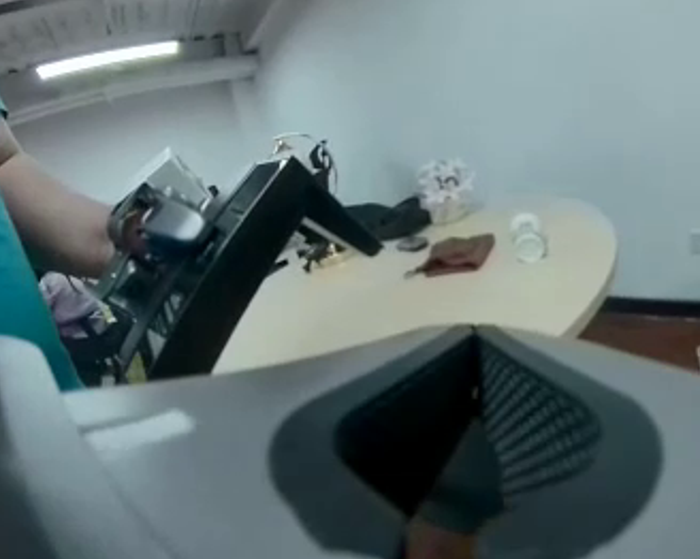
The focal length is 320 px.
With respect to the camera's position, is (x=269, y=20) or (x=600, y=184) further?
(x=269, y=20)

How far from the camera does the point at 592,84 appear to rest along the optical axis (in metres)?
0.751

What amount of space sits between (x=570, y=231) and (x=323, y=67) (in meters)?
2.284

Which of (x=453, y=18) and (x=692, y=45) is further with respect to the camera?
(x=453, y=18)

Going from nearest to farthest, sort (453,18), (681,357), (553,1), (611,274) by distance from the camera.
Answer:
1. (611,274)
2. (553,1)
3. (681,357)
4. (453,18)

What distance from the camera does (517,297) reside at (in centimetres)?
43.7

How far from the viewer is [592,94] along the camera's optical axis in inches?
30.37

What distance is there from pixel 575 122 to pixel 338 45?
1.723 metres

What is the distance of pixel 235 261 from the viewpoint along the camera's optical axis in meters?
0.237

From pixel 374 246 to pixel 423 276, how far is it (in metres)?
0.369

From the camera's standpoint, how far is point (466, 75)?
46.52 inches

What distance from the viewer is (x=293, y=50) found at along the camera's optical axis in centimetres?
242.5

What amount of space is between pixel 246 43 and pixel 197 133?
1.274 metres

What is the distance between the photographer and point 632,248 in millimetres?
932

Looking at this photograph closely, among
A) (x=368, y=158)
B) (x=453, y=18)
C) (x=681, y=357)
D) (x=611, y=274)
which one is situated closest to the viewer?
(x=611, y=274)

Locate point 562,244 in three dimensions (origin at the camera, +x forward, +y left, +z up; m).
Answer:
(0.502, -0.379, 0.046)

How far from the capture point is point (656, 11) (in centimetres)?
43.7

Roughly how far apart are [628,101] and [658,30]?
26.8 cm

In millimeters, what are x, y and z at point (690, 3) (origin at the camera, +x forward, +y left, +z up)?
(336, -938, 759)

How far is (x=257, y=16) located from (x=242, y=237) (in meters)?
3.554

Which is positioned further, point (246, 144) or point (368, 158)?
point (246, 144)

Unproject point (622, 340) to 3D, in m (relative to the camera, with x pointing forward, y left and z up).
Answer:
(1.013, -1.024, -0.322)

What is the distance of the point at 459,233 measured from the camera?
2.613 feet
